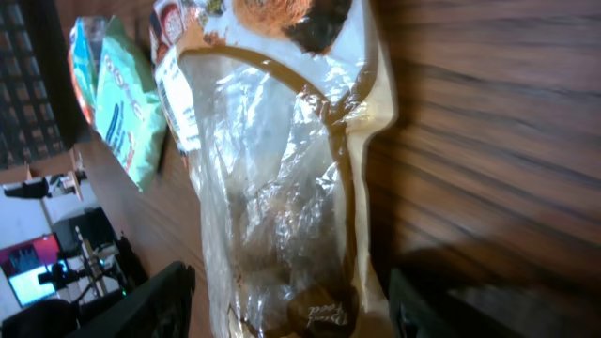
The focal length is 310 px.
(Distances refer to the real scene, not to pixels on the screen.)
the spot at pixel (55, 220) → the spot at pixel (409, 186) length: 4274 millimetres.
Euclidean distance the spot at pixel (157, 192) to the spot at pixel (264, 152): 236 millimetres.
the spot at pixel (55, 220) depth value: 3339 millimetres.
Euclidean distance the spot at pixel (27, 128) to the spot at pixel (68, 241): 2921 millimetres.
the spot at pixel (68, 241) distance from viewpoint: 2779 millimetres.
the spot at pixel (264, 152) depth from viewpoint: 92 millimetres.
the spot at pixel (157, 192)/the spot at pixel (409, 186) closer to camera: The spot at pixel (409, 186).
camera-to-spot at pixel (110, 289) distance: 471 millimetres.
